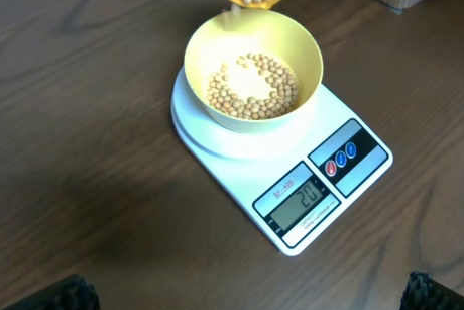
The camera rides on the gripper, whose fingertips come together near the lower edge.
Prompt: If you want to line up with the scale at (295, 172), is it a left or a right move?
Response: Right.

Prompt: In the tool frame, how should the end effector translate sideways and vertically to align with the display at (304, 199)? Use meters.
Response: 0.049 m right / 0.077 m down.

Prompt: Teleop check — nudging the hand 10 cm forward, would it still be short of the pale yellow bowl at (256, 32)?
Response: Yes.

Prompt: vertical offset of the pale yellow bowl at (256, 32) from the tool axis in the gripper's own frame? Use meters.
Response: 0.062 m up.

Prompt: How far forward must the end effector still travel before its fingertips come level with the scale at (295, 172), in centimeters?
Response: 21.2 cm.

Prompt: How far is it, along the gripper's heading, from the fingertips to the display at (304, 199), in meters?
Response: 0.196 m.

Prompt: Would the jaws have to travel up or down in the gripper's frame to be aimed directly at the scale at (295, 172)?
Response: Down.

